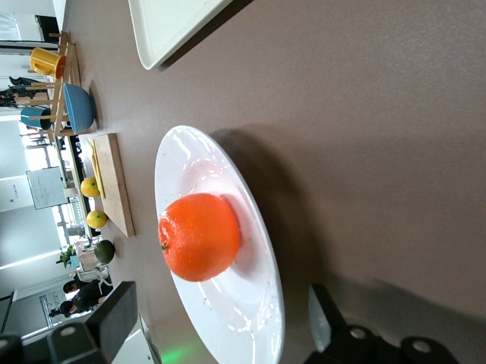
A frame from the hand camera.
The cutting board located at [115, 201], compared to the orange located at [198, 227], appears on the left side in the image.
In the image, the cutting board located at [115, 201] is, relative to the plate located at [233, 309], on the left.
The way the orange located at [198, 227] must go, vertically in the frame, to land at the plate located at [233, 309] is down.
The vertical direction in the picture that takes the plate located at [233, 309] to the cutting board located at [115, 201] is up.
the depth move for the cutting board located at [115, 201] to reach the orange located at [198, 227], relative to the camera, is closer
